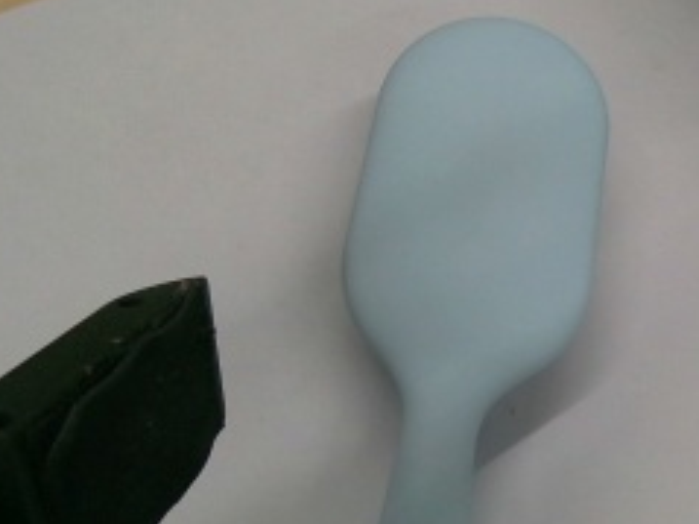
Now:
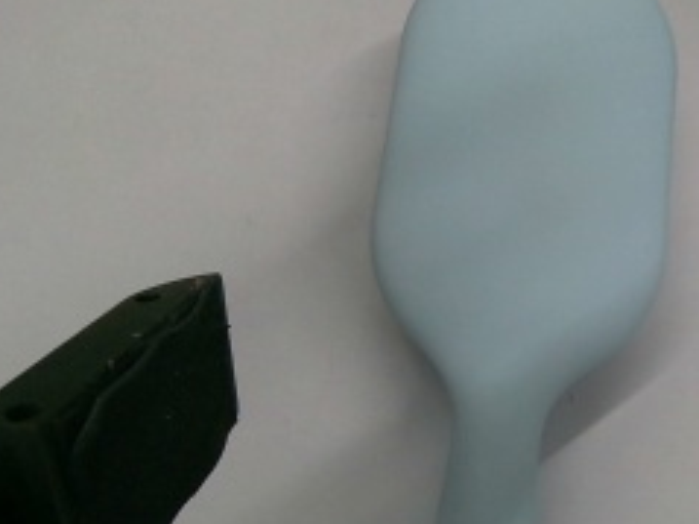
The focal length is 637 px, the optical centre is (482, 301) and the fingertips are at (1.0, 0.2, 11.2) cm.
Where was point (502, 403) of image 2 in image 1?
[444, 404]
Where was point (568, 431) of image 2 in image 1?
[507, 440]
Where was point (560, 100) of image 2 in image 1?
[508, 153]
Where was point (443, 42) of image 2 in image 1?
[412, 101]
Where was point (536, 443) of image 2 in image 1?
[473, 441]
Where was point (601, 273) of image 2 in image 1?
[534, 297]
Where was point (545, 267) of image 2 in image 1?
[487, 289]
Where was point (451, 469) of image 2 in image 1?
[397, 466]
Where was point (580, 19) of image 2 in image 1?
[529, 87]
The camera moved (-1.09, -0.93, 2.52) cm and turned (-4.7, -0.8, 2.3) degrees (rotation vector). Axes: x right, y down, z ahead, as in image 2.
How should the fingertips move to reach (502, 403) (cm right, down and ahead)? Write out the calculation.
Match in image 1: (444, 404)
Lens distortion: small
Without the rotation = (444, 404) rotated by (4.7, 0.8, -2.3) degrees = (456, 352)
Parallax in y = 352 - 403 = -51 px
Pixels from centre = 352 - 301 = 51 px
Depth = (focal length * move down - pixels from centre * move ahead) / parallax = (637 * (-0.93) - 51 * 2.52) / (-51) = (-592.41 - 128.52) / (-51) = -720.93 / (-51) = 14.1 cm
Right of the camera = (x - centre x) * depth / focal length = (502 - 482) * 14.1 / 637 = 0.4 cm
Down from the camera = (y - centre y) * depth / focal length = (403 - 301) * 14.1 / 637 = 2.3 cm
Offset = (right, down, depth) - fingertips = (0.4, 2.3, 14.1) - (1.0, 0.2, 11.2) = (-0.6, 2.1, 2.9) cm
Would the fingertips close on that exact spot? no
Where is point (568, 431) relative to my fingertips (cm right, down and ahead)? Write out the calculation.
Match in image 1: (507, 440)
Lens distortion: small
Without the rotation = (507, 440) rotated by (4.7, 0.8, -2.3) degrees = (520, 385)
Parallax in x = 520 - 568 = -48 px
Pixels from centre = 520 - 482 = 38 px
Depth = (focal length * move right - pixels from centre * move ahead) / parallax = (637 * (-1.09) - 38 * 2.52) / (-48) = (-694.33 - 95.76) / (-48) = -790.09 / (-48) = 16.5 cm
Right of the camera = (x - centre x) * depth / focal length = (568 - 482) * 16.5 / 637 = 2.2 cm
Down from the camera = (y - centre y) * depth / focal length = (431 - 301) * 16.5 / 637 = 3.4 cm
Offset = (right, down, depth) - fingertips = (2.2, 3.4, 16.5) - (1.0, 0.2, 11.2) = (1.2, 3.2, 5.3) cm
Would the fingertips close on that exact spot? no
